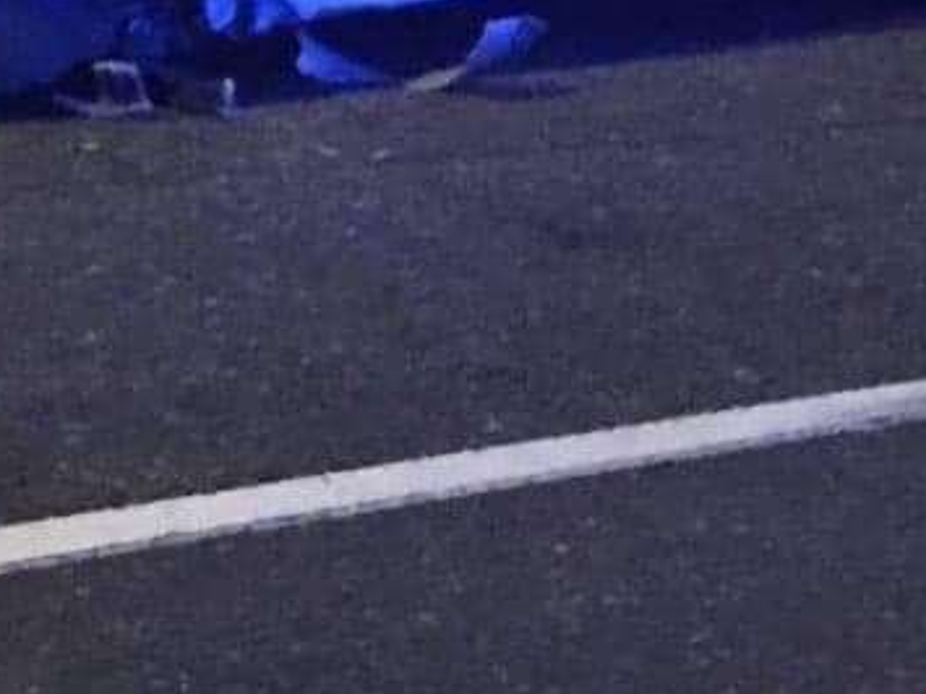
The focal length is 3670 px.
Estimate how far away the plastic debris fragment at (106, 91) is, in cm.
748.0
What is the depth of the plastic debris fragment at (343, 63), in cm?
774.2
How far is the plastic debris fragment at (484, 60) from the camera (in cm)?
791.8
